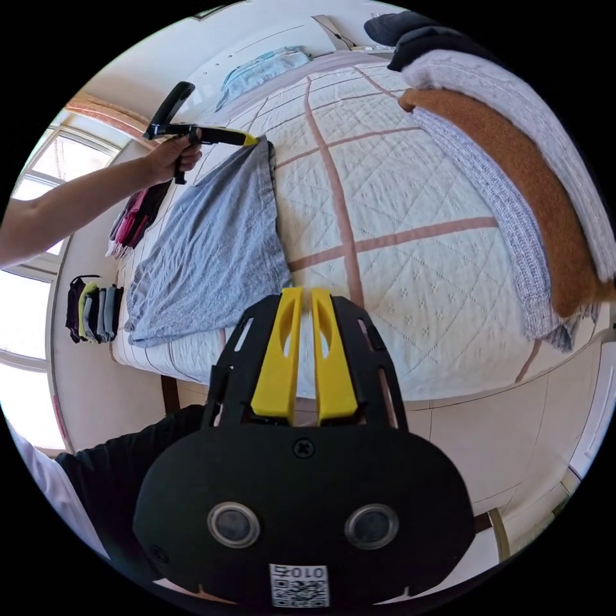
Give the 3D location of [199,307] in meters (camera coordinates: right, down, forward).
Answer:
(-0.179, -0.014, 0.262)

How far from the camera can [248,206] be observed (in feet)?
0.796

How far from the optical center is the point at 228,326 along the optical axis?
24.2 centimetres

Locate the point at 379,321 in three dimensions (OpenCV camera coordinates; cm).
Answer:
(6.6, 0.5, 16.1)

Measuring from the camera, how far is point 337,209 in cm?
18.7

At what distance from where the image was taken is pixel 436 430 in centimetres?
56.1

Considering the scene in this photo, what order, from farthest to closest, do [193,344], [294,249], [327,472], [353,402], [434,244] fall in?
[193,344]
[294,249]
[434,244]
[353,402]
[327,472]

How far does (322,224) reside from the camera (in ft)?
0.637

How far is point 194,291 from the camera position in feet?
0.884

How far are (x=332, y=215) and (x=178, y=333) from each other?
0.319 metres

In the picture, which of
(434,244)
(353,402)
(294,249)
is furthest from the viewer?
(294,249)

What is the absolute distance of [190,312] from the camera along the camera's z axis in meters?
0.270

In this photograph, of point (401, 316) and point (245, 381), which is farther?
point (401, 316)

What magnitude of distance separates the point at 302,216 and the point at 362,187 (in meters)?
0.084

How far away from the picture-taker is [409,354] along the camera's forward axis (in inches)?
5.93

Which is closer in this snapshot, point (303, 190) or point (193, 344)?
point (303, 190)

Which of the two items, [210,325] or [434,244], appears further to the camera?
[210,325]

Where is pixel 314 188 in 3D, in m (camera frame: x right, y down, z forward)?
(0.008, -0.170, 0.206)

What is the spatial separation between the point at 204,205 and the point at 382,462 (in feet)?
1.416

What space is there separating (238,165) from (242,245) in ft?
0.689

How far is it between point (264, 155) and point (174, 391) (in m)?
1.951

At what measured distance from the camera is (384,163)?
0.557 feet

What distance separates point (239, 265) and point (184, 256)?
0.183 m
